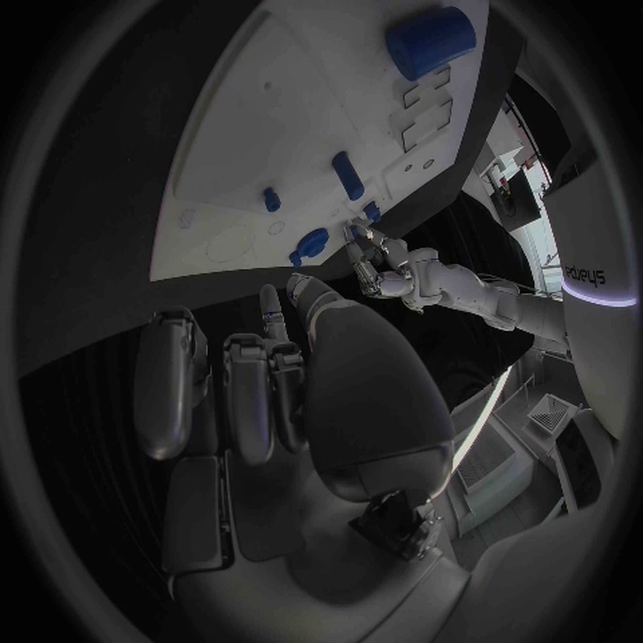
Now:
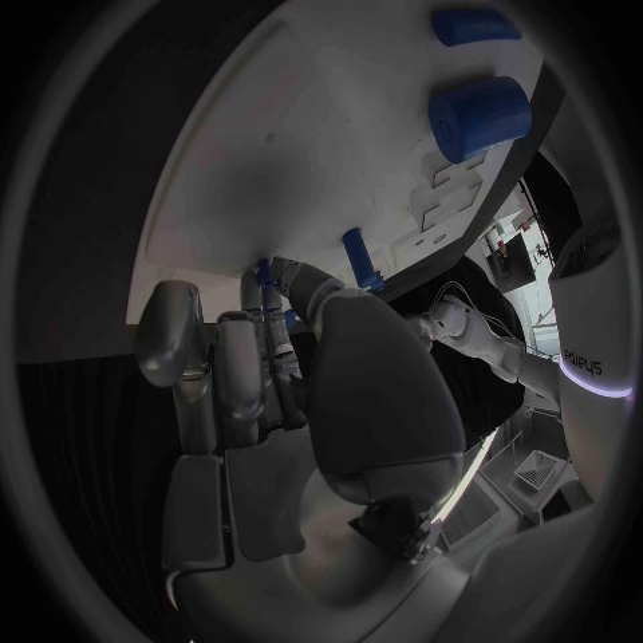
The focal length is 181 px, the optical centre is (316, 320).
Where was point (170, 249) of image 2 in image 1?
[195, 185]
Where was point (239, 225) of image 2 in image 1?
[248, 157]
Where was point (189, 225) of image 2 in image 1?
[210, 161]
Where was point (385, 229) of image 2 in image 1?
[372, 156]
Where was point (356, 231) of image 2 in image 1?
[344, 154]
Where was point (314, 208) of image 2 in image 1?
[305, 137]
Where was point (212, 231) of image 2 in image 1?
[227, 164]
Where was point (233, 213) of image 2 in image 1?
[244, 147]
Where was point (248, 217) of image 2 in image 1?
[255, 150]
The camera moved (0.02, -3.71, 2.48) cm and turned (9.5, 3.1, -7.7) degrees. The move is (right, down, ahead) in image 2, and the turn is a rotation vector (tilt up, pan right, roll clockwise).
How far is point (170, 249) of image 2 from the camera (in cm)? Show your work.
Match in image 1: (195, 185)
Lens distortion: too large to triangulate
Depth by eye ≈ 7.5 cm
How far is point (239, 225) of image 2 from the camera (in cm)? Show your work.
Match in image 1: (248, 157)
Lens distortion: too large to triangulate
Depth by eye ≈ 8.7 cm
